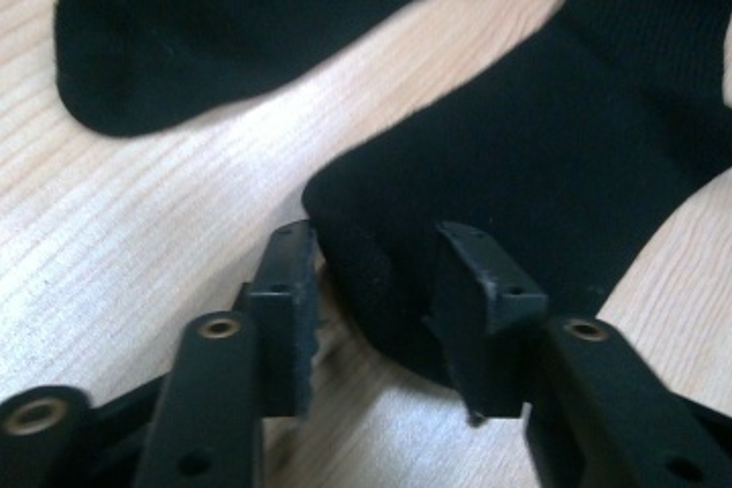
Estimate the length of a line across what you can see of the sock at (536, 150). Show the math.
True size ≈ 8.2 cm
Endpoints: (484, 74), (621, 275)
Apparent size = sqrt((621 - 484)^2 + (275 - 74)^2) = 243 px
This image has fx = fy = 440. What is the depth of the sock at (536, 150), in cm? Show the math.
Depth = focal length * true size / apparent size = 440 * 8.2 / 243 = 14.8 cm
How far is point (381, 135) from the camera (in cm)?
13.7
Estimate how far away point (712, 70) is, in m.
0.184
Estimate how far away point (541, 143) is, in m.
0.150
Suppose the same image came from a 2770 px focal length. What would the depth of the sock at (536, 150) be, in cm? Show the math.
Depth = focal length * true size / apparent size = 2770 * 8.2 / 243 = 93.5 cm
